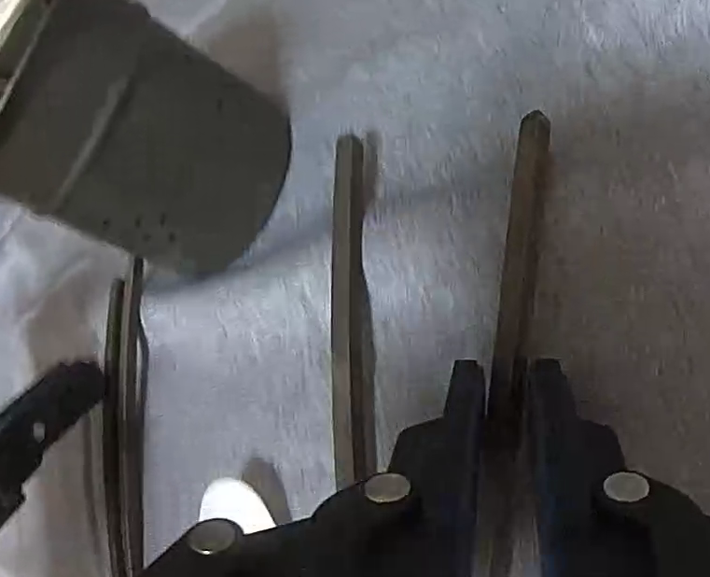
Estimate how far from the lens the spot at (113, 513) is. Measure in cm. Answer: 21.8 centimeters
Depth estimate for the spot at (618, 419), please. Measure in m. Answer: 0.114 meters
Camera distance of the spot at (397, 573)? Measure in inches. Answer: 2.8 inches
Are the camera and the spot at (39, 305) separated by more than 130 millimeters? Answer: yes
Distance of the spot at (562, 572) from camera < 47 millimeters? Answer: no
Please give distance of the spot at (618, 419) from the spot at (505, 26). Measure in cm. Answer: 12.0 centimeters
